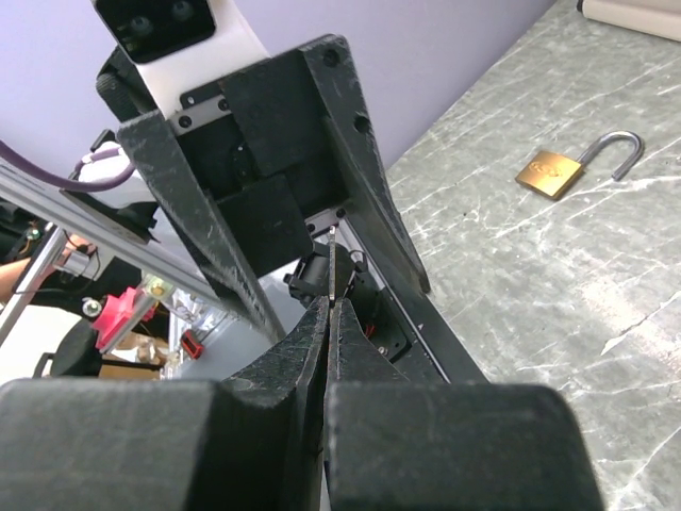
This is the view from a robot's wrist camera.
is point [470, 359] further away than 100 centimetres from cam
No
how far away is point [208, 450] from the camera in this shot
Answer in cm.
3.3
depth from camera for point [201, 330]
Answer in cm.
93.4
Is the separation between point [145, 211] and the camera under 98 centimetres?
Yes
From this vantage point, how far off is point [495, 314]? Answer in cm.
48.3
